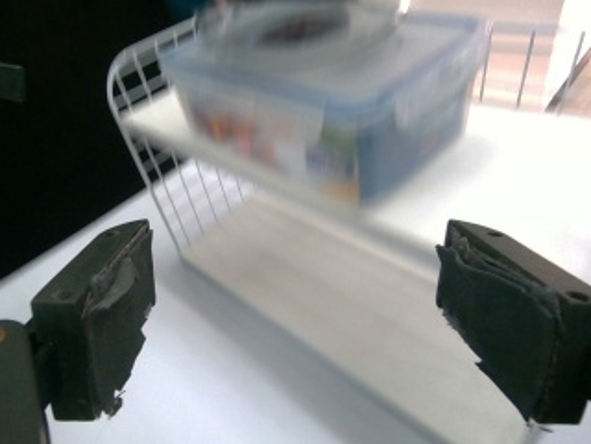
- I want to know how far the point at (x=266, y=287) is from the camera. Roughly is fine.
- ~17in
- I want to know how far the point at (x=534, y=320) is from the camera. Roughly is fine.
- ~3in
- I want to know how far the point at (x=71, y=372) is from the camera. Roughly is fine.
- ~3in
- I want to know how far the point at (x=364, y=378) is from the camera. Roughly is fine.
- ~14in
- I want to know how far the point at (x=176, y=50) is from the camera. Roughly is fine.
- ~11in
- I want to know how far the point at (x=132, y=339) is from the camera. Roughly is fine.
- ~3in
